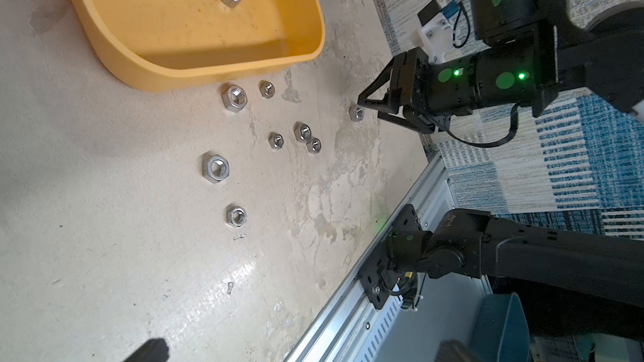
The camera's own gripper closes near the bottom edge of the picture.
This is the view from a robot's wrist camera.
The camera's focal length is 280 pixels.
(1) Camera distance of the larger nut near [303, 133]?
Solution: 37.7 cm
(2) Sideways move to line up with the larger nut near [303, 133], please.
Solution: Left: 0.3 cm
